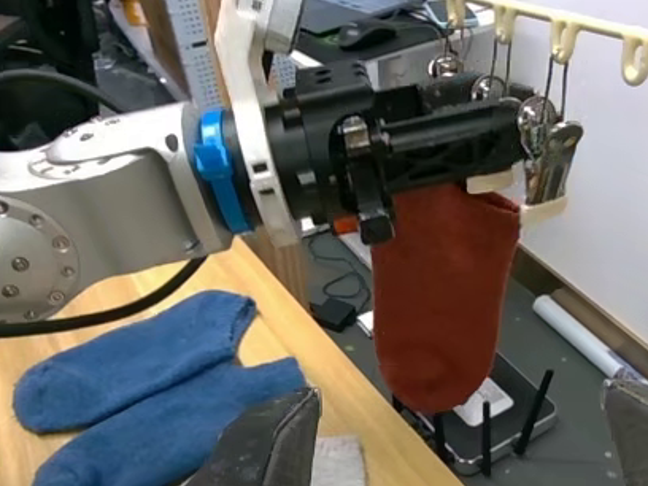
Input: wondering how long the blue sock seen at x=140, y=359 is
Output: 200 millimetres.
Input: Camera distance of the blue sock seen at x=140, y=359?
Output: 502 millimetres.
